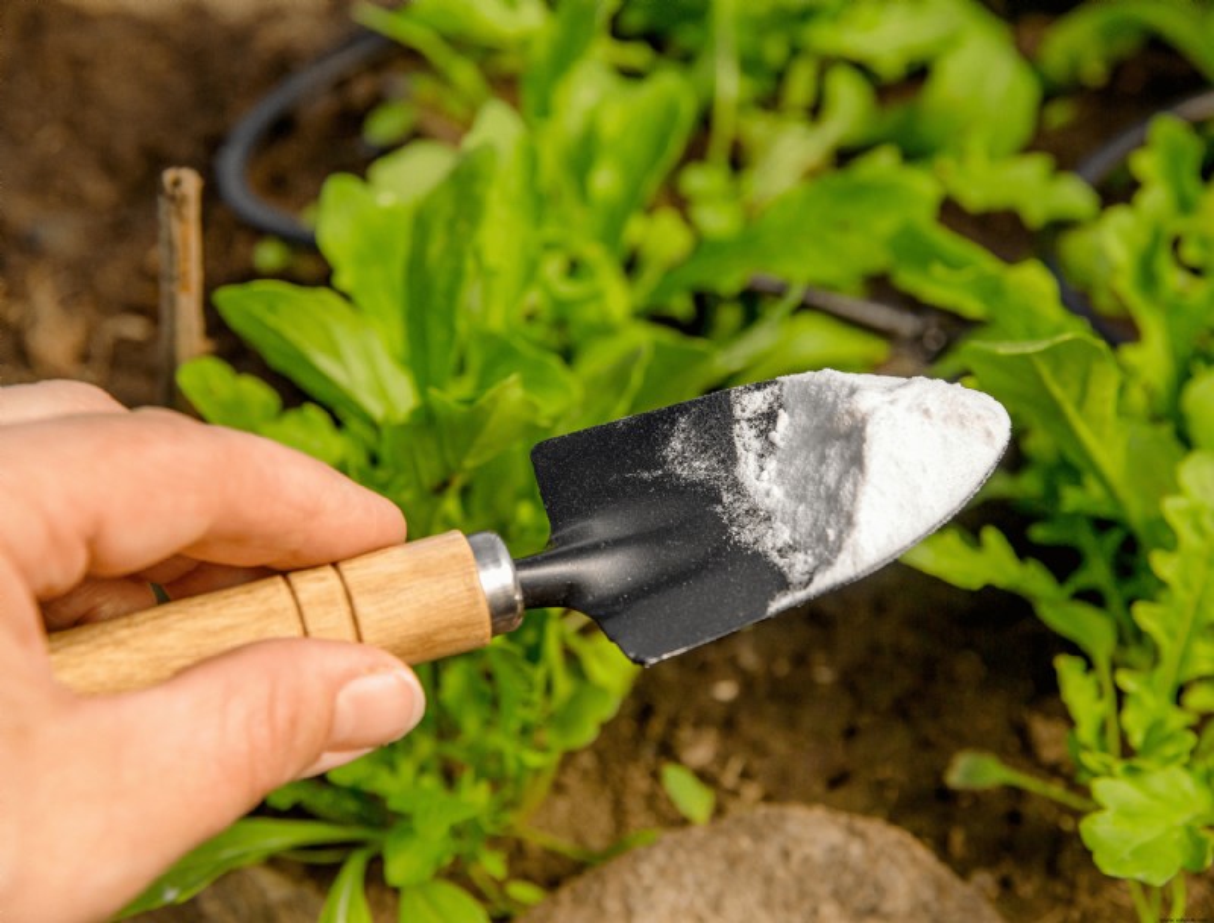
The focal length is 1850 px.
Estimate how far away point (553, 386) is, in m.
0.460
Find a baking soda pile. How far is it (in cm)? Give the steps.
Position in the image: (844, 471)
Edge pixels: (677, 474), (1008, 431)
Apparent size = √((1008 - 677)² + (474 - 431)²) = 334 px
Physical size ≈ 7.0 cm
Depth = focal length × physical size / apparent size = 1850 × 7.0 / 334 = 38.8 cm
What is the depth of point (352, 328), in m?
0.488
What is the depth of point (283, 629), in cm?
36.9
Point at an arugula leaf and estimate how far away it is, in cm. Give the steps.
Position in the image: (817, 233)
Edge pixels: (653, 296), (935, 184)
Apparent size = √((935 - 653)² + (296 - 184)²) = 303 px
Physical size ≈ 8.7 cm
Depth = focal length × physical size / apparent size = 1850 × 8.7 / 303 = 53.1 cm
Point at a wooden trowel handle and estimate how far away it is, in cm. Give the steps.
Position in the image: (301, 604)
Edge pixels: (50, 659), (515, 582)
Apparent size = √((515 - 50)² + (659 - 582)²) = 471 px
Physical size ≈ 9.5 cm
Depth = focal length × physical size / apparent size = 1850 × 9.5 / 471 = 37.3 cm
